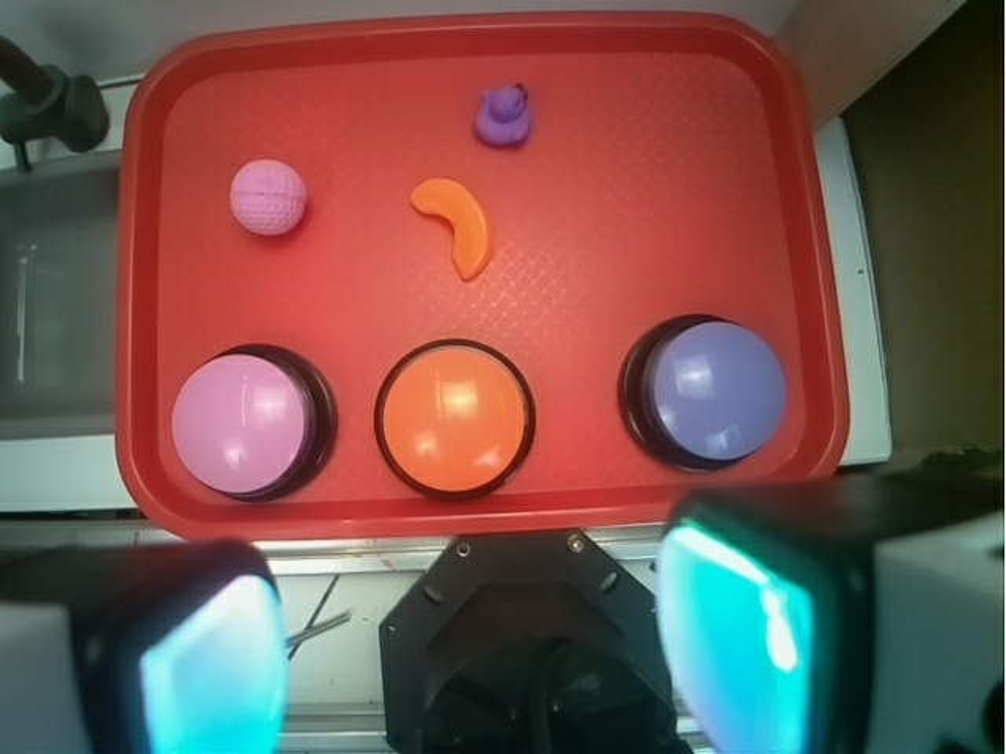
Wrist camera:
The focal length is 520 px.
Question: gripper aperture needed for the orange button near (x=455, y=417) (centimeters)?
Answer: approximately 8.0 cm

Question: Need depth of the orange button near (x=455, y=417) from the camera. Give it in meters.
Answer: approximately 0.255 m

